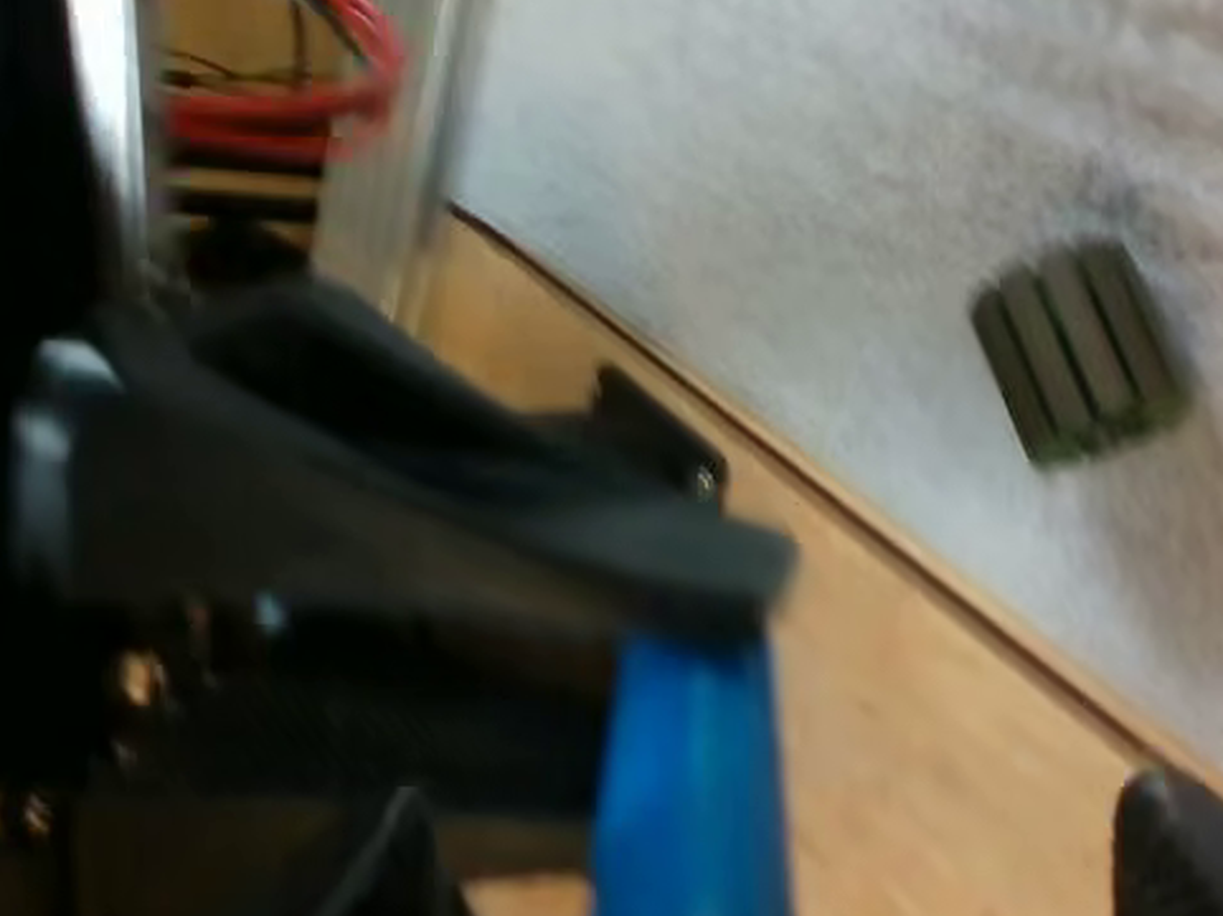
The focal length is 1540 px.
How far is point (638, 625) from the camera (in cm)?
16.0
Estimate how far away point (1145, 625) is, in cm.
37.3
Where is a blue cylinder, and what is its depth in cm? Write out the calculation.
Pixel: (691, 825)
Endpoints: (592, 833), (785, 833)
Span in pixels = 785 - 592 = 193 px
Real span ≈ 1.7 cm
Depth = focal length · real span / span in pixels = 1540 · 1.7 / 193 = 13.6 cm
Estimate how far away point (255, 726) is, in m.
0.183
